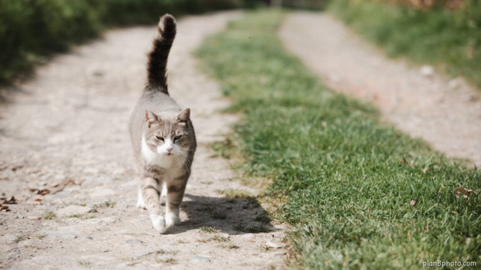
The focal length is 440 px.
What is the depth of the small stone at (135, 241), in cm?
317.8
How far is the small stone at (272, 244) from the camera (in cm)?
312.1
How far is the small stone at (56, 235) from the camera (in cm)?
328.7
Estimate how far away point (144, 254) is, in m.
2.961
